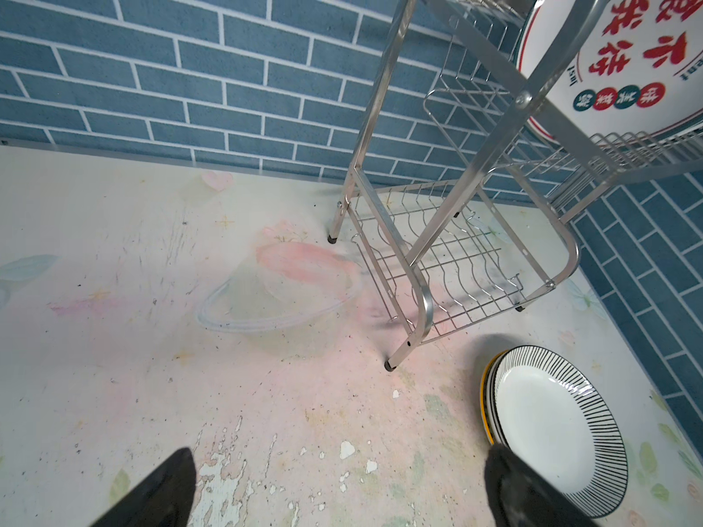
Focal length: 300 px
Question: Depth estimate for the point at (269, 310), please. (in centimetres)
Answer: Approximately 41.7 cm.

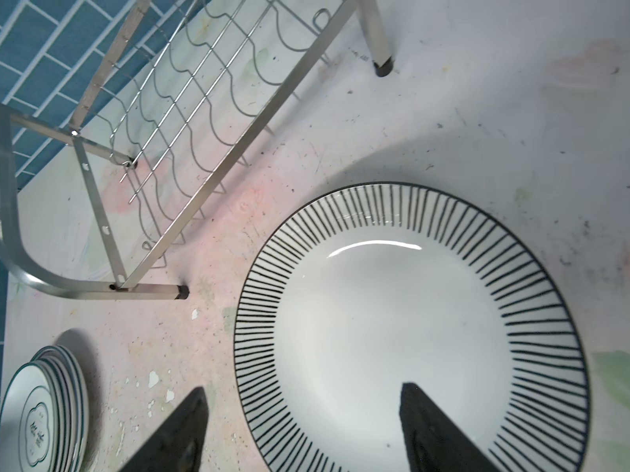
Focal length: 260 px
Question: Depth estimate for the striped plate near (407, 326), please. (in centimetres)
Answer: Approximately 18.9 cm.

